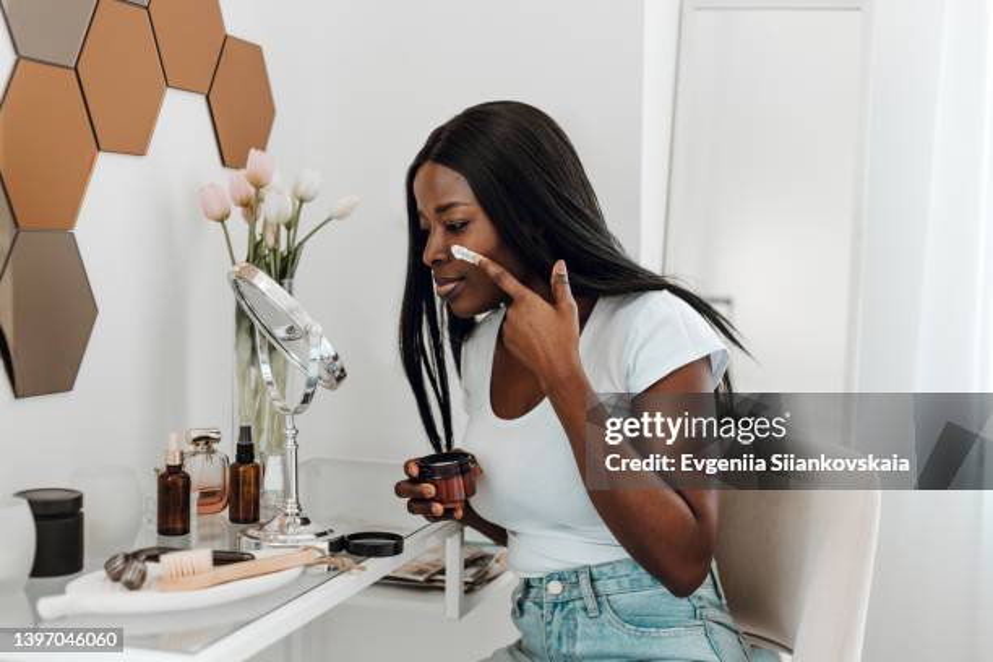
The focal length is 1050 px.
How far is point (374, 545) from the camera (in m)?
1.292
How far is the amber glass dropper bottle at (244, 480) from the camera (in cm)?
140.7
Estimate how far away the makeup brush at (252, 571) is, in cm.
105.9
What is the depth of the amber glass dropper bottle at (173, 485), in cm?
131.8
